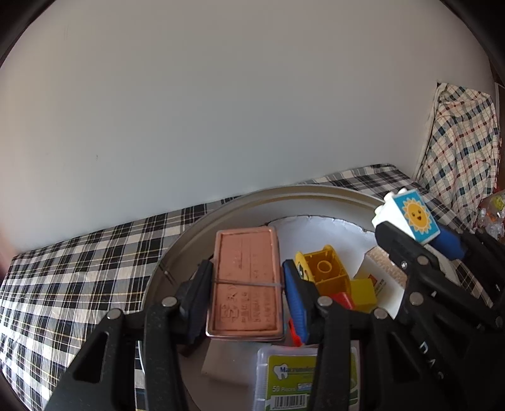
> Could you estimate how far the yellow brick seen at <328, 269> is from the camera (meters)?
0.146 m.
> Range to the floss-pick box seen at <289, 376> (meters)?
0.079 m.
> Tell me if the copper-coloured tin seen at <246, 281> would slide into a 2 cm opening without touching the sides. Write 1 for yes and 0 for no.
0
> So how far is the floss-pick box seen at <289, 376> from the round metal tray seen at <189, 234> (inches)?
5.6 in.
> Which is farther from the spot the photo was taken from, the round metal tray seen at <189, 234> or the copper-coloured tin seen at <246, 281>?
The round metal tray.
